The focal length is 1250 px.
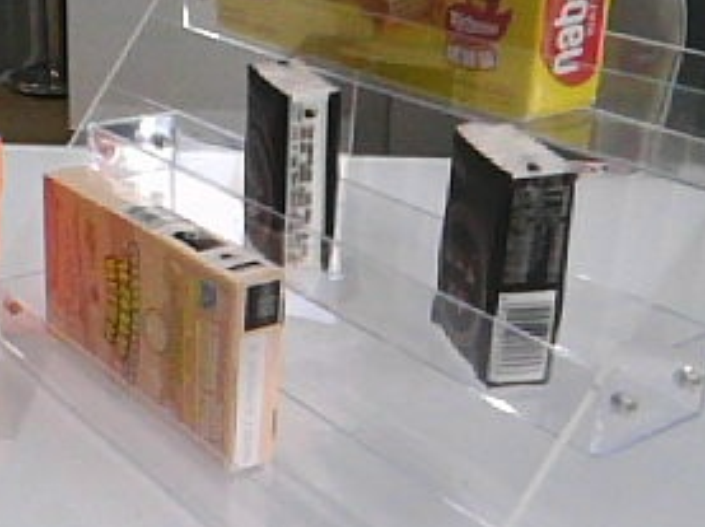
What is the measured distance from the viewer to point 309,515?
0.477 meters

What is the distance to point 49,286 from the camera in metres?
0.582

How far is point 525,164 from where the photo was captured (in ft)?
1.321

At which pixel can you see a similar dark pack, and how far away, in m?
[293,161], 0.486 m

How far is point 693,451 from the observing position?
0.557 metres

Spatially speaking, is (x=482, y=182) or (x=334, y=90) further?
(x=334, y=90)

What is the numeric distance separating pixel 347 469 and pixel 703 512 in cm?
13.7

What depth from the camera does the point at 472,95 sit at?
1.587ft

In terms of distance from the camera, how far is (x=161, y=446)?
0.514 meters

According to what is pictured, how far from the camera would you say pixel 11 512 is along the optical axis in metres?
0.459

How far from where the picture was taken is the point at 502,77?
0.470 metres

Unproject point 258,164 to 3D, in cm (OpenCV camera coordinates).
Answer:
(-3.8, -4.0, 51.0)

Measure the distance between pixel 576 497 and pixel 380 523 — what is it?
8.4cm

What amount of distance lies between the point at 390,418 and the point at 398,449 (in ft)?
0.088

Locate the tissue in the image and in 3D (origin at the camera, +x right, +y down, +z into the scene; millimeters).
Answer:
[500,253], at (46, -3, 404)

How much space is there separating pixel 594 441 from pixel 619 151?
0.406 ft

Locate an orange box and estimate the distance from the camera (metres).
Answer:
(164,309), 0.502 metres

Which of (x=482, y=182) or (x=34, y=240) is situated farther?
(x=34, y=240)

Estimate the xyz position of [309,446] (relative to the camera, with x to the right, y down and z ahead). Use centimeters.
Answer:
(-1.8, 7.7, 52.6)
